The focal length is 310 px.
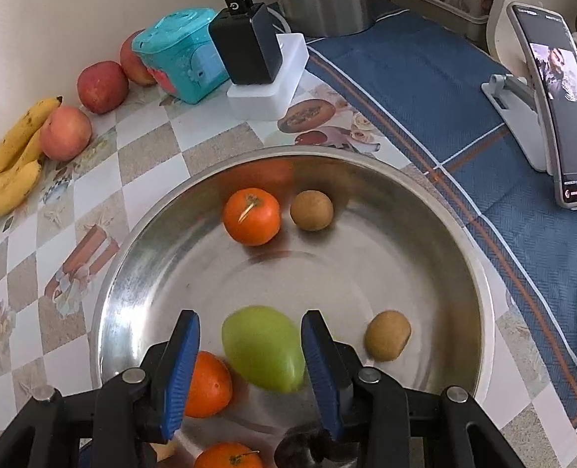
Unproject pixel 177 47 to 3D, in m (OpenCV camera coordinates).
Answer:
(-0.097, -0.176, 0.231)

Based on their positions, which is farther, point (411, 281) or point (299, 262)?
point (299, 262)

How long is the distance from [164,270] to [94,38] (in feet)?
1.26

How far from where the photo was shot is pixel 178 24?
0.744 feet

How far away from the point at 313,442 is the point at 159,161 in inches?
10.13

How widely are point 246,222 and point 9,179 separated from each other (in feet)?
1.30

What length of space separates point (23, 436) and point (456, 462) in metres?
0.10

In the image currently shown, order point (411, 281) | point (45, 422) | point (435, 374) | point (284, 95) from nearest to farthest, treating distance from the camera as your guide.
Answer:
point (45, 422) → point (435, 374) → point (411, 281) → point (284, 95)

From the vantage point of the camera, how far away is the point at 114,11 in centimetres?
29.6

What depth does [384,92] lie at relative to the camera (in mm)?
250

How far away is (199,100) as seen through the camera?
0.968ft

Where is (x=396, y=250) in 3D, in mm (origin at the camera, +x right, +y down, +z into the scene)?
(66, 10, 180)

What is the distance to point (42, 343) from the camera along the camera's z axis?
0.20m

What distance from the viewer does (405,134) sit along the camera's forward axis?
0.22 m

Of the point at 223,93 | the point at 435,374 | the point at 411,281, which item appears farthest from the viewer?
the point at 223,93

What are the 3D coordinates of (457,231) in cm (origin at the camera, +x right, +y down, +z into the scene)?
(9.2, -0.2, 14.8)

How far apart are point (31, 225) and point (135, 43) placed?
24.5 centimetres

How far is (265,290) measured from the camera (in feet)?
0.62

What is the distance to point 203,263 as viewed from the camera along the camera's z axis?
204 millimetres

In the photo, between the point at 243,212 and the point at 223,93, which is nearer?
the point at 243,212

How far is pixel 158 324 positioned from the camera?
0.19 meters

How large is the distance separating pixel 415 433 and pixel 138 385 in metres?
0.08

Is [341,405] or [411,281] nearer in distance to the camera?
[341,405]
